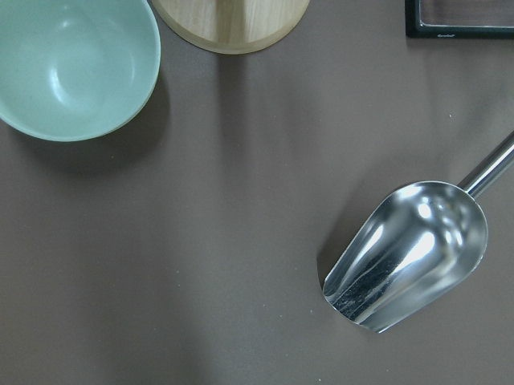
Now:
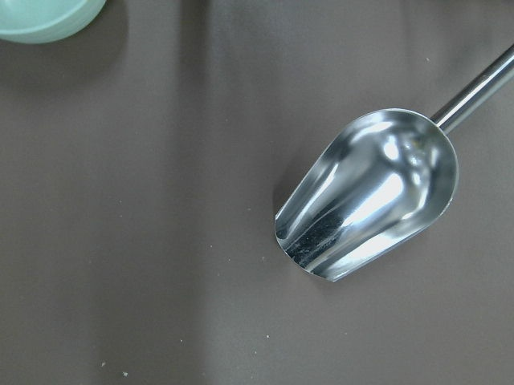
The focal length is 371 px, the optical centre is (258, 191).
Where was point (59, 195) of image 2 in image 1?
[120, 271]
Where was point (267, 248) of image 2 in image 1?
[314, 303]
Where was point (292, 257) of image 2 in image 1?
[339, 310]
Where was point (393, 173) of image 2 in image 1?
[428, 231]
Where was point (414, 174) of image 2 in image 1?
[447, 232]
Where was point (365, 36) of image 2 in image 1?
[393, 97]
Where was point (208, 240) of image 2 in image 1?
[261, 301]
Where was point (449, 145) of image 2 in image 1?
[478, 209]
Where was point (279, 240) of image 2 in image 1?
[327, 294]
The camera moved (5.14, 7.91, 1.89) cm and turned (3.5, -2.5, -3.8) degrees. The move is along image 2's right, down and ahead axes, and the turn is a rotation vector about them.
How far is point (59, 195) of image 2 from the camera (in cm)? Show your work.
Match in image 1: (120, 271)
Lens distortion: small
Without the rotation = (120, 271) rotated by (-3.5, 2.5, 3.8) degrees = (131, 285)
Shift in y = 285 − 195 = 90 px
Pixels from centre = 285 − 191 = 94 px
Depth = (focal length × move down − pixels from centre × move ahead) ÷ shift = (371 × 7.91 − 94 × 1.89) ÷ 90 = (2934.61 − 177.66) ÷ 90 = 2756.95 ÷ 90 = 30.6 cm
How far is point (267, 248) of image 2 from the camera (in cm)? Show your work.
Match in image 1: (314, 303)
Lens distortion: small
Without the rotation = (314, 303) rotated by (-3.5, 2.5, 3.8) degrees = (323, 333)
Shift in y = 333 − 248 = 85 px
Pixels from centre = 333 − 191 = 142 px
Depth = (focal length × move down − pixels from centre × move ahead) ÷ shift = (371 × 7.91 − 142 × 1.89) ÷ 85 = (2934.61 − 268.38) ÷ 85 = 2666.23 ÷ 85 = 31.4 cm
